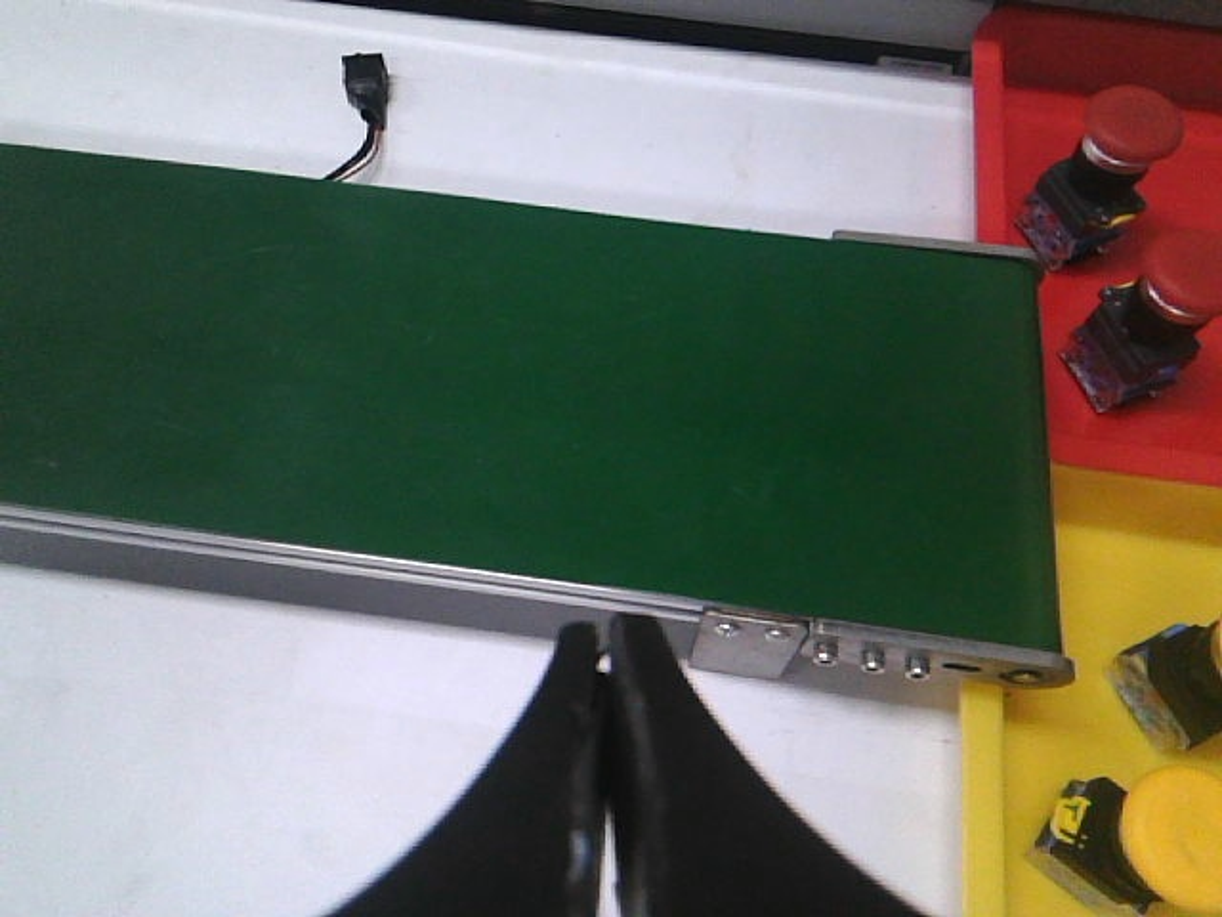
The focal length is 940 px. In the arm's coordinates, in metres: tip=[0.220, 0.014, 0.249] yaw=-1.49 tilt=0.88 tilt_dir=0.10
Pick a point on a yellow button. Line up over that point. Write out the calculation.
Yellow button: at (1177, 841)
Going straight down, the gripper lands at: (639, 851)
Offset right in the image ~ 0.144 m
Offset up in the image ~ 0.000 m
Image right, in the arm's axes = (cos(yaw), sin(yaw)) = (cos(-1.49), sin(-1.49)) = (0.081, -0.997)
Image up, in the arm's axes = (-sin(yaw), cos(yaw)) = (0.997, 0.081)
Move = offset right * image right + offset up * image up = 0.144 * (0.081, -0.997) + 0.000 * (0.997, 0.081) = (0.012, -0.144) m
New position = tip + move = (0.220, 0.014) + (0.012, -0.144) = (0.232, -0.130) m
Length of the move = sqrt(0.012**2 + (-0.144)**2) = 0.144 m
Lined up before moving (within 0.02 m)? 0.144 >= 0.02, so no
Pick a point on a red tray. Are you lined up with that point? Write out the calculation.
Red tray: at (1148, 432)
Going straight down, the gripper lands at: (639, 851)
Offset right in the image ~ 0.214 m
Offset up in the image ~ 0.163 m
Image right, in the arm's axes = (cos(yaw), sin(yaw)) = (cos(-1.49), sin(-1.49)) = (0.081, -0.997)
Image up, in the arm's axes = (-sin(yaw), cos(yaw)) = (0.997, 0.081)
Move = offset right * image right + offset up * image up = 0.214 * (0.081, -0.997) + 0.163 * (0.997, 0.081) = (0.180, -0.200) m
New position = tip + move = (0.220, 0.014) + (0.180, -0.200) = (0.400, -0.186) m
Length of the move = sqrt(0.180**2 + (-0.200)**2) = 0.269 m
Lined up (within 0.02 m)? 0.269 >= 0.02, so no
